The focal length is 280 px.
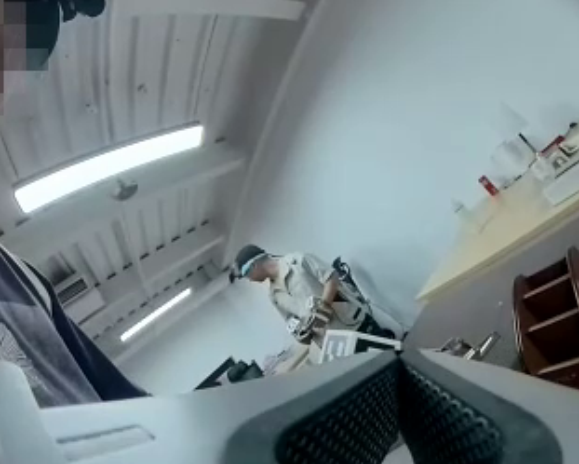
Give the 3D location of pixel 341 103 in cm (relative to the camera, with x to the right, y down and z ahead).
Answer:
(35.1, -99.0, 205.0)

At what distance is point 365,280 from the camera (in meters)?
2.807

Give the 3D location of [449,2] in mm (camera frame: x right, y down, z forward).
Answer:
(808, -1364, 1164)

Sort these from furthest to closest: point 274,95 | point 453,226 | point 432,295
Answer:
point 274,95 > point 453,226 > point 432,295

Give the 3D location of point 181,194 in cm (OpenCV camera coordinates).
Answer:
(-126.6, -41.3, 344.7)

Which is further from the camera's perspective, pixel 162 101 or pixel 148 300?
pixel 148 300

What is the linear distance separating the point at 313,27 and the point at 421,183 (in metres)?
1.455

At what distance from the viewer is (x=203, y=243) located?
4.335m

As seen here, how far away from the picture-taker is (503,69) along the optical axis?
1.115 metres

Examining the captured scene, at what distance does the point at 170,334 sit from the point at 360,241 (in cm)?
383.3

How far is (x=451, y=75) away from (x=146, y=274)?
160.07 inches

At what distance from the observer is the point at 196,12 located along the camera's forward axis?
1.444 metres

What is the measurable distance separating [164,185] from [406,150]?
213.8 cm

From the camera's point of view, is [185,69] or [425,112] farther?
[185,69]

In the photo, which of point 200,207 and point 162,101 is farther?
point 200,207

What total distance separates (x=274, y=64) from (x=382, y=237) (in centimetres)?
174.7

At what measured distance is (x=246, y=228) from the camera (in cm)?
398.7

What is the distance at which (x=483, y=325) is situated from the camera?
512 millimetres

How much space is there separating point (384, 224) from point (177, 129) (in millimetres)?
1681

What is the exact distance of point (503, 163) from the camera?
123.3 centimetres

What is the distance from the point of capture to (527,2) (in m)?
0.845

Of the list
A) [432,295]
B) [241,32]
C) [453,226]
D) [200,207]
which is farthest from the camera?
[200,207]

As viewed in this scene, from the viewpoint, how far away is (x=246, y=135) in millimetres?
2919
